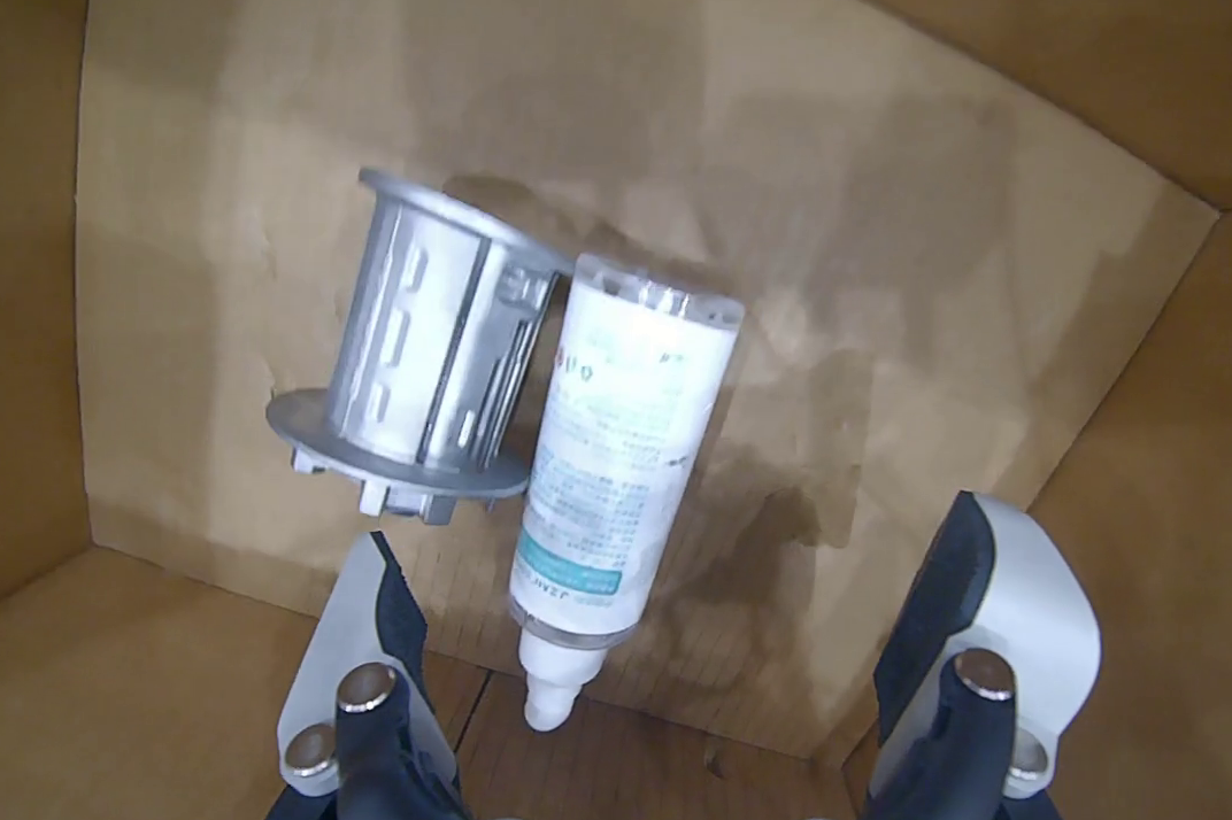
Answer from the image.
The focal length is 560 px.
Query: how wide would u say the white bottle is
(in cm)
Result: 3.5 cm.
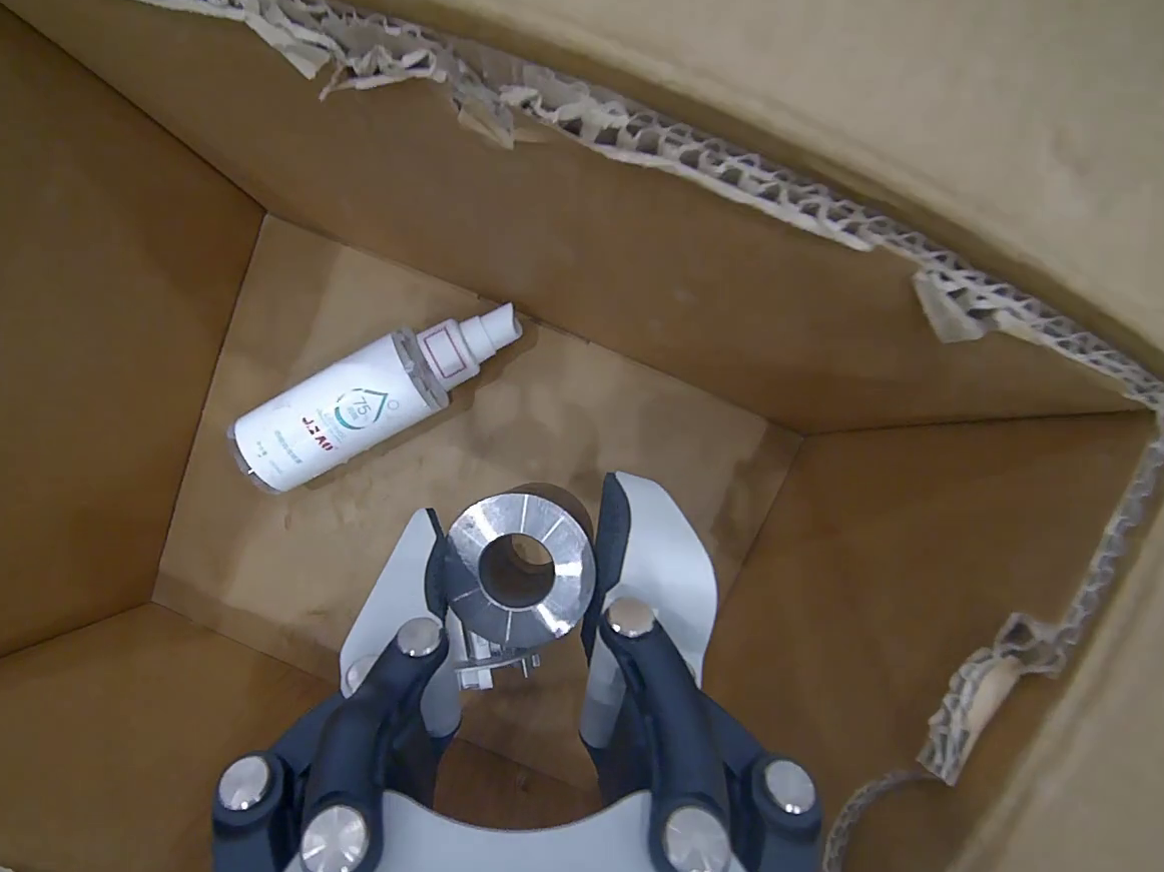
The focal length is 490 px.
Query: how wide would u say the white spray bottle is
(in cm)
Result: 3.9 cm.
